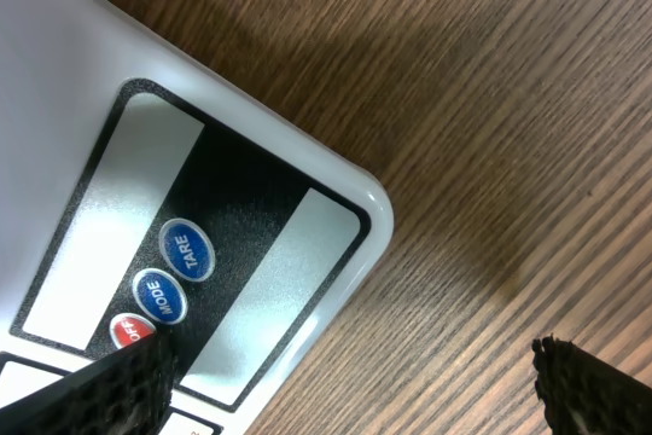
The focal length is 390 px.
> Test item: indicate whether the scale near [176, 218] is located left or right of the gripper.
left
